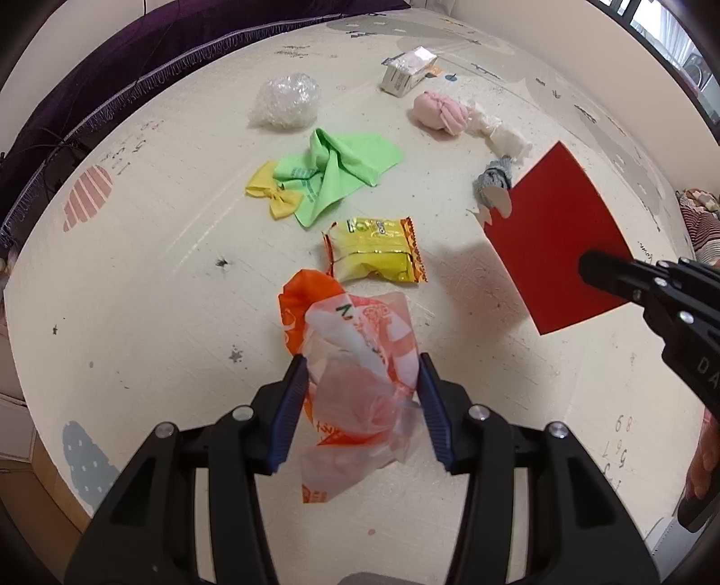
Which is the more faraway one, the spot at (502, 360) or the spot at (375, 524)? spot at (502, 360)
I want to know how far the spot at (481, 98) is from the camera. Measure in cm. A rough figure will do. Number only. 36
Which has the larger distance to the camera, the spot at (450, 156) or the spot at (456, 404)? spot at (450, 156)
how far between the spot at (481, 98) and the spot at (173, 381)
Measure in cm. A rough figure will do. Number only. 57
